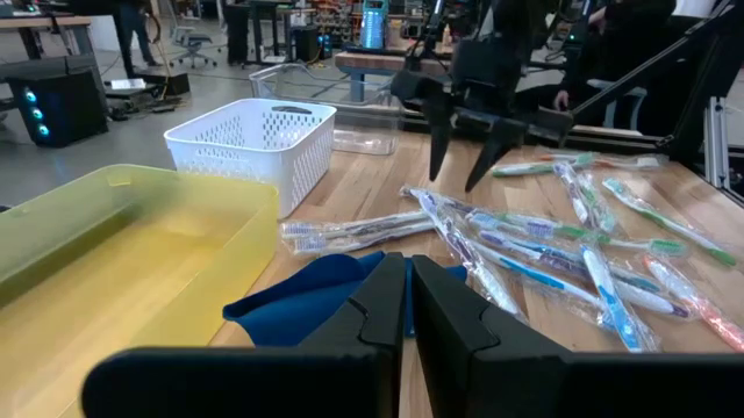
would 0.4m of forward travel leave the gripper short of the yellow tray at pixel (x=141, y=245)
Yes or no?
no
How far to go forward till I'm level with the white basket at pixel (x=249, y=155) (m)?
0.294m
Could you tell me how far to the left or right the white basket at pixel (x=249, y=155) is from the fingers (m)?
left by 0.143m
Is the yellow tray at pixel (x=141, y=245) positioned to the left or right of the gripper in this frame?
left
